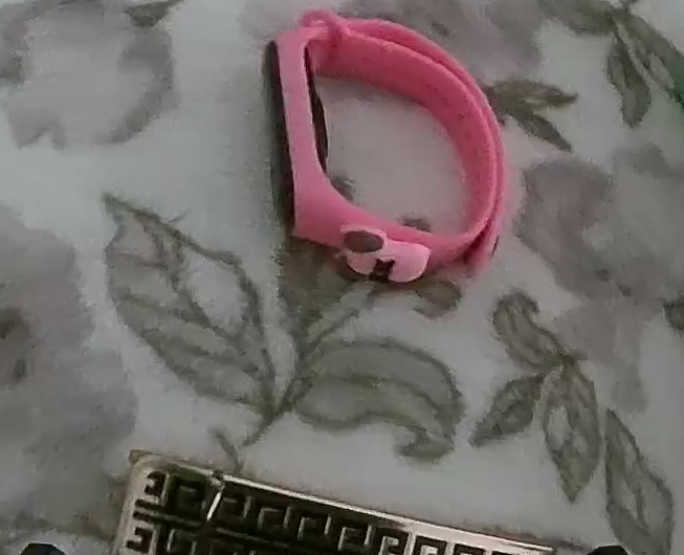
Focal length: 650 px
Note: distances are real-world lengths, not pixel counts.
(1) Find the distance between the spot at x=348, y=361 and the spot at x=470, y=401.
Solution: 2.7 centimetres.
(2) What depth does the camera see the spot at x=510, y=335 at?
Solution: 13.6 centimetres.
(3) Can you tell how far the spot at x=470, y=401 is from the camera?
Solution: 13.0 centimetres.
(4) Estimate how far from the lens the spot at x=561, y=422 is.
Solution: 13.1 centimetres.
(5) Report the depth value at the spot at x=572, y=408.
Solution: 13.2 centimetres.
(6) How far back from the lens is the spot at x=477, y=389?
Solution: 13.1 centimetres.
(7) How far does the spot at x=387, y=145 sit from the spot at x=477, y=389?
Solution: 5.9 centimetres.
